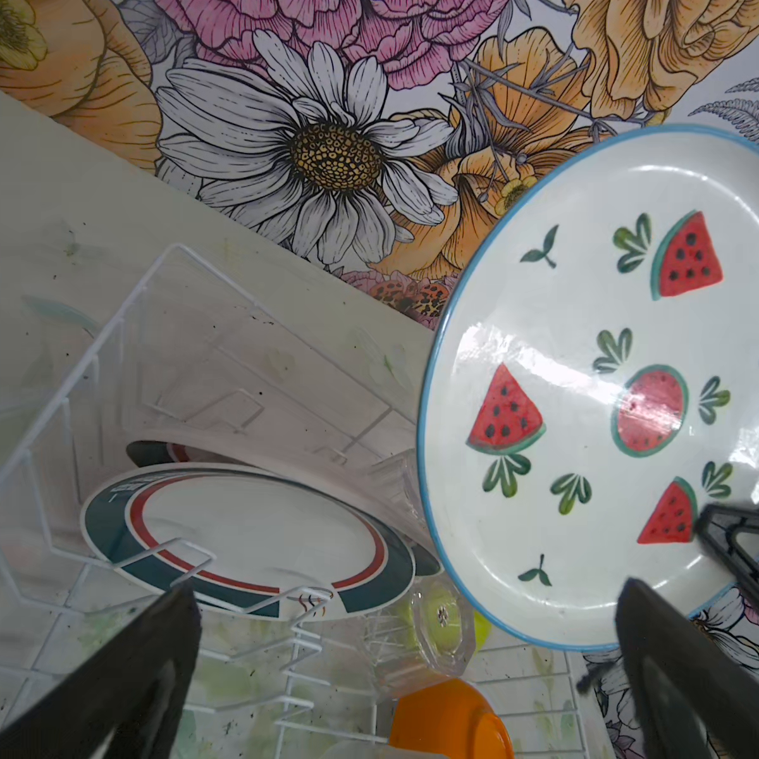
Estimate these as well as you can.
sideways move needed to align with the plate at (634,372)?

right: 10.0 cm

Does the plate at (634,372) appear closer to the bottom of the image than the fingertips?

no

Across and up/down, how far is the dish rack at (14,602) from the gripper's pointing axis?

left: 21.0 cm, down: 12.2 cm

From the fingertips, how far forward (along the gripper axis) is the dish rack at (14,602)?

9.2 cm

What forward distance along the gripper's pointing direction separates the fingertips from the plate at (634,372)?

10.2 cm

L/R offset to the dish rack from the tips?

left: 21.0 cm

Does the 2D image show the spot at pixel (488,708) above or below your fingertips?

below

